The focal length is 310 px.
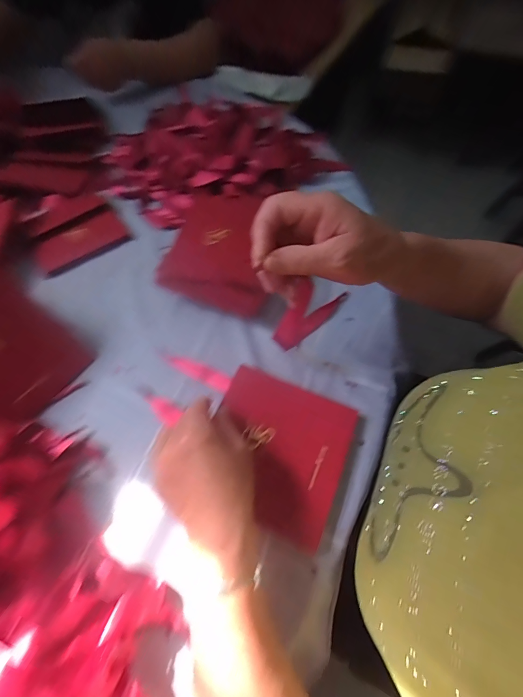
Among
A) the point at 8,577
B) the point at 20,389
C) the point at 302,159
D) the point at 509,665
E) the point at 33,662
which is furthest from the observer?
the point at 302,159

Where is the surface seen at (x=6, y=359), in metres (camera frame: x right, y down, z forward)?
(-0.271, 0.012, 0.331)

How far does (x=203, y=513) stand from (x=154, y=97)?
95.7 cm

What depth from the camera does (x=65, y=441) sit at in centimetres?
33.2

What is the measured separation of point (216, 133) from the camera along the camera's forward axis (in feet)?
1.723

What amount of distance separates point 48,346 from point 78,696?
12.06 inches

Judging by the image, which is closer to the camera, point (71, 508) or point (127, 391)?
point (71, 508)

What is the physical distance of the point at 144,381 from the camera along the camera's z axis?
0.372 metres

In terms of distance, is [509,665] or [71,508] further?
[71,508]

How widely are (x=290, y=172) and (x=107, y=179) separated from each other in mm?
338

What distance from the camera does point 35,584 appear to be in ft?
0.806

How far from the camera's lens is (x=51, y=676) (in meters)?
0.208

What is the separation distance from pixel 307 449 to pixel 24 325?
338 millimetres

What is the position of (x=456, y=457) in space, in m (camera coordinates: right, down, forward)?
(0.156, 0.087, 0.249)

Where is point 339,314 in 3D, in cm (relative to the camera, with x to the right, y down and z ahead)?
(10.3, -4.4, 41.0)

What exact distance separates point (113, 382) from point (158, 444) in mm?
149

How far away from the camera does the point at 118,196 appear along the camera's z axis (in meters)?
0.548

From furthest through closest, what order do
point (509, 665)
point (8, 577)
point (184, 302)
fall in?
1. point (184, 302)
2. point (8, 577)
3. point (509, 665)

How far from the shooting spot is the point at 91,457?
0.331m

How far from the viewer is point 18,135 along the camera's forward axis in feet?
1.954

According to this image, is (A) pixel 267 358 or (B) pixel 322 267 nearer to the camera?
(B) pixel 322 267

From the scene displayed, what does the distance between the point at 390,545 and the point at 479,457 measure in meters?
0.098

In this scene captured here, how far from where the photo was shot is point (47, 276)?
45.7 cm
